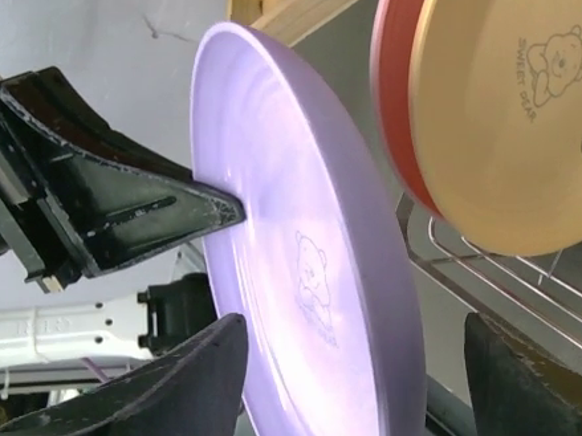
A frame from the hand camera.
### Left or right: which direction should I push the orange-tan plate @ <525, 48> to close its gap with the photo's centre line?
Left.

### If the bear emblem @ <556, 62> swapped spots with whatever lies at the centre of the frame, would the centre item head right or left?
Right.

